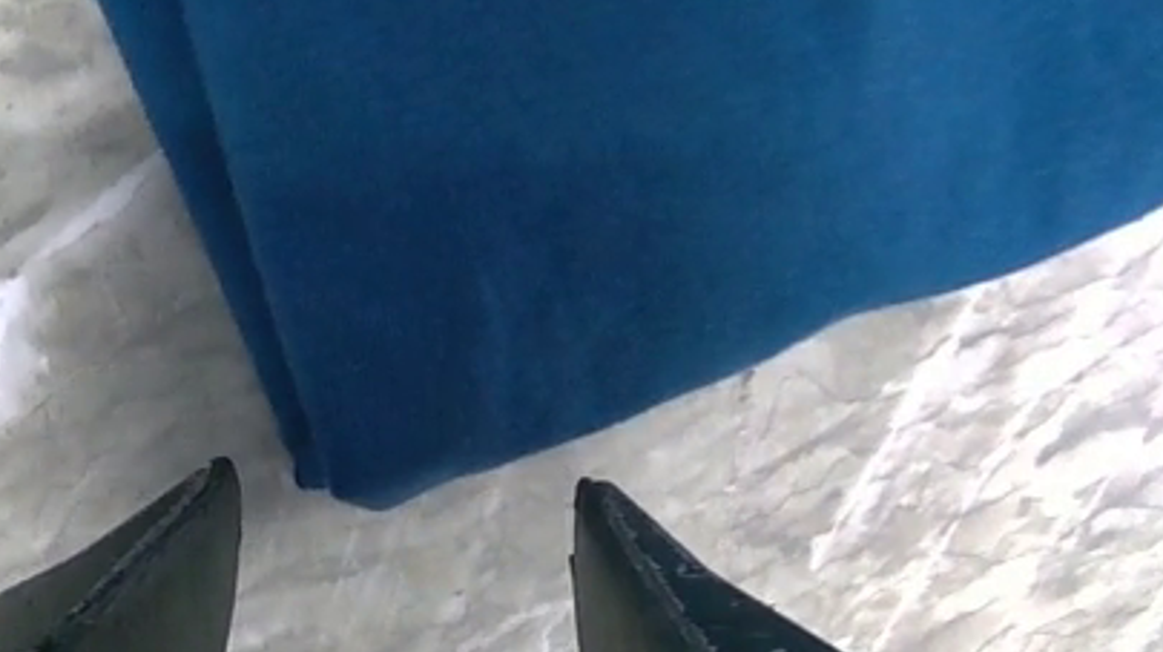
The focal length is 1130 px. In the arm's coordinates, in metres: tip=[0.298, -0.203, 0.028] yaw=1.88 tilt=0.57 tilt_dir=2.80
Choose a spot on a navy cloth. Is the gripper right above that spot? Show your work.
Navy cloth: at (598, 30)
Spot straight below the gripper: (378, 458)
Offset right in the image ~ 0.028 m
Offset up in the image ~ 0.058 m
Image right, in the arm's axes = (cos(yaw), sin(yaw)) = (cos(1.88), sin(1.88)) = (-0.304, 0.953)
Image up, in the arm's axes = (-sin(yaw), cos(yaw)) = (-0.953, -0.304)
Move = offset right * image right + offset up * image up = 0.028 * (-0.304, 0.953) + 0.058 * (-0.953, -0.304) = (-0.064, 0.009) m
Goal = tip + move = (0.298, -0.203) + (-0.064, 0.009) = (0.234, -0.194) m
Distance to move = sqrt((-0.064)**2 + 0.009**2) = 0.065 m
Lined up (within 0.02 m)? 0.065 >= 0.02, so no
